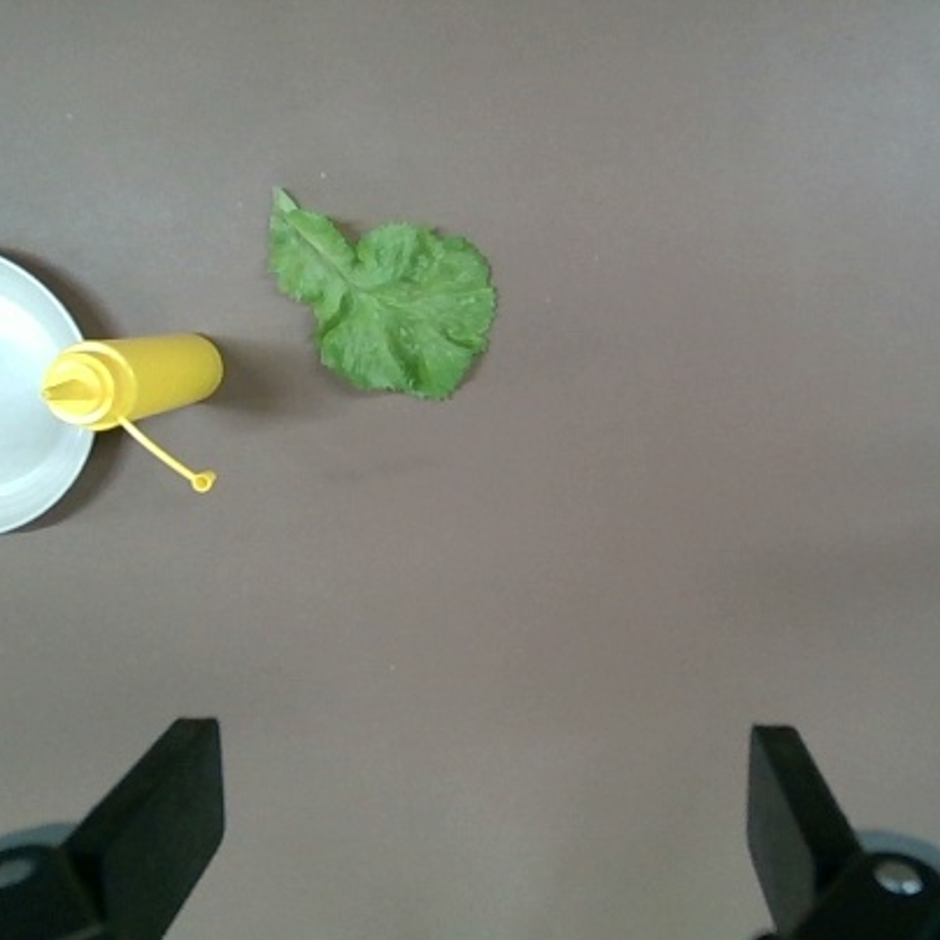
Input: What is the separation between the fingertips and the yellow squeeze bottle? A rough figure will do. Spell it out.
Output: fifteen inches
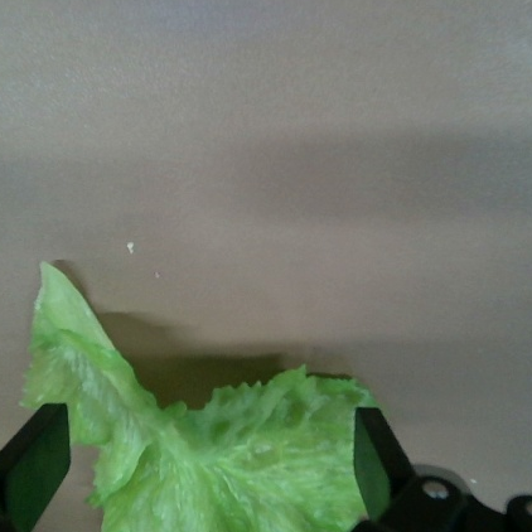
Input: What is the separation between the fingertips and the lettuce leaf? A rough figure will do. Spell it out.
Output: two inches
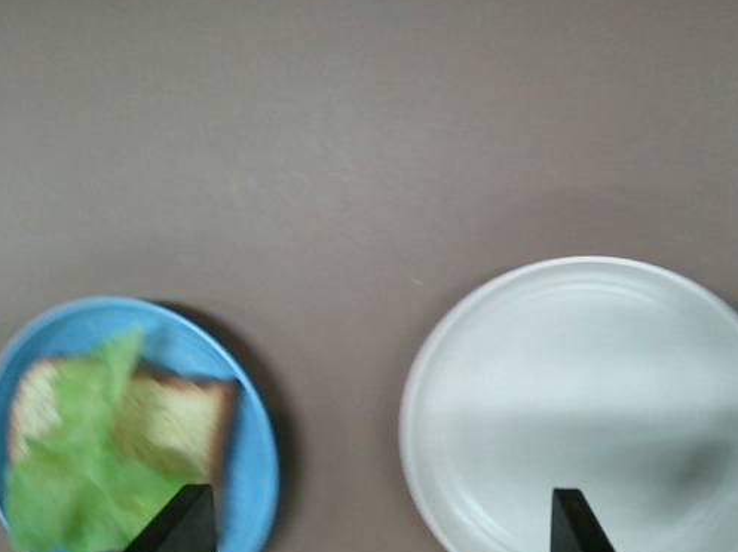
Input: What is the separation between the fingertips and the lettuce? A rough figure will do. Spell it out.
Output: ten inches
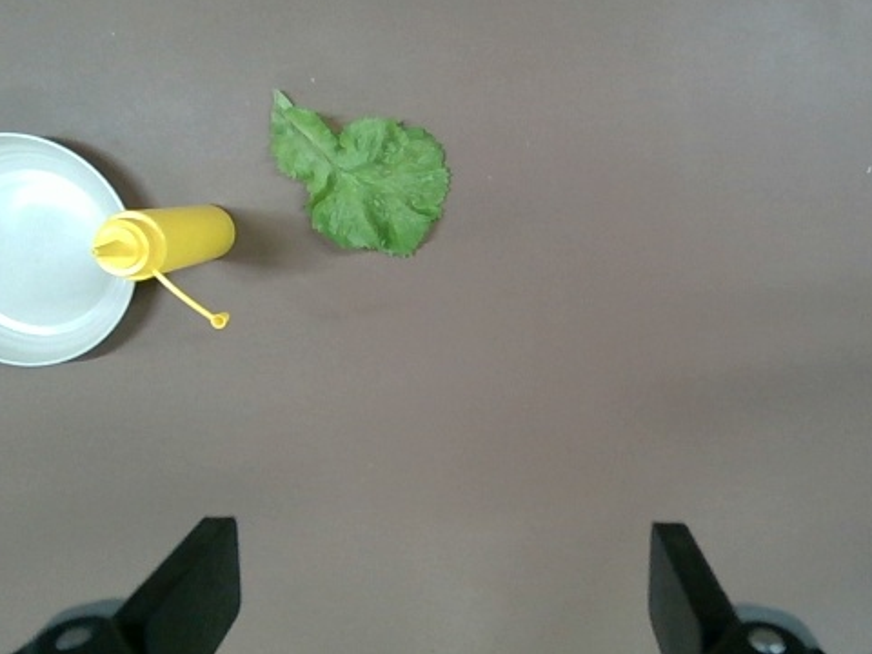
Input: What is the separation between the fingertips and the yellow squeeze bottle? A rough figure will do. Spell it out.
Output: fifteen inches
